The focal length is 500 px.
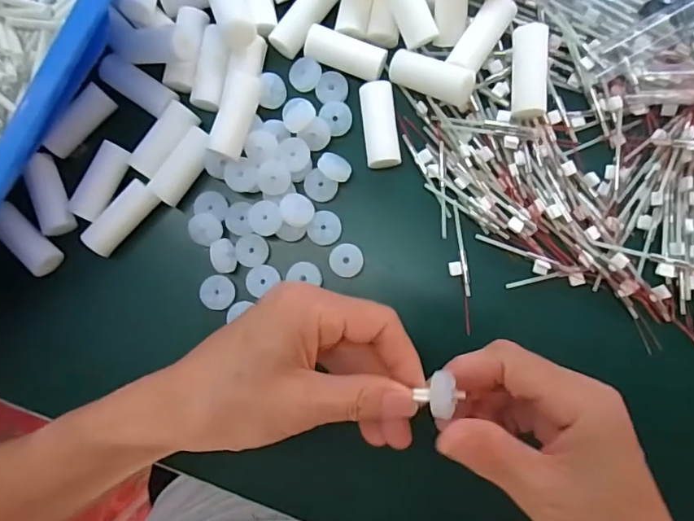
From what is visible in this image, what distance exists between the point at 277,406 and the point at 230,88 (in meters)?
0.19

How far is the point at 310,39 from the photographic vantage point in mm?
316

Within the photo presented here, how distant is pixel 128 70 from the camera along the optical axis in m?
0.33

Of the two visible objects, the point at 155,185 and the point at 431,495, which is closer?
the point at 155,185

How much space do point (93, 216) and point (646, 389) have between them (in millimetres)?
353

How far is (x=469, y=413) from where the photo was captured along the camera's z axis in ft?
0.84

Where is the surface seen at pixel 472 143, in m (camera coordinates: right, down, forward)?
(0.079, -0.073, 0.317)

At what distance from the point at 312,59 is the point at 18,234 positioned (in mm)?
211

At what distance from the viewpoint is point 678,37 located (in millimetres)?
298

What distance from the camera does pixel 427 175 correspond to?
0.32 m

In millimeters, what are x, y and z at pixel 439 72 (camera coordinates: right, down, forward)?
(55, -112, 300)

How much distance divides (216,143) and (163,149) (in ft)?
0.15

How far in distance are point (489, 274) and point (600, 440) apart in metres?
0.12

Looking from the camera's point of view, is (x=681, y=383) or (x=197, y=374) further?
(x=681, y=383)

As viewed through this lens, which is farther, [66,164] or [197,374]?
[66,164]

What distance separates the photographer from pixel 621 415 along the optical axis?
0.22m

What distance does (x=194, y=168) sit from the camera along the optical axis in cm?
32.2

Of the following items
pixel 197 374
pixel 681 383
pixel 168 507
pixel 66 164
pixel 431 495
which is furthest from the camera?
pixel 168 507

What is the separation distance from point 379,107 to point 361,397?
18.0 cm

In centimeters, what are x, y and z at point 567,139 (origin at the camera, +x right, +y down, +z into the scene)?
(13.6, -7.5, 31.2)

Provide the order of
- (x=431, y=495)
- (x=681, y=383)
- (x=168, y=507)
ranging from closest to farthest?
(x=681, y=383) < (x=431, y=495) < (x=168, y=507)

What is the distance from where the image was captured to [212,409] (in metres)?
0.21

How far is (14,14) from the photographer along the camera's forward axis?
11.14 inches
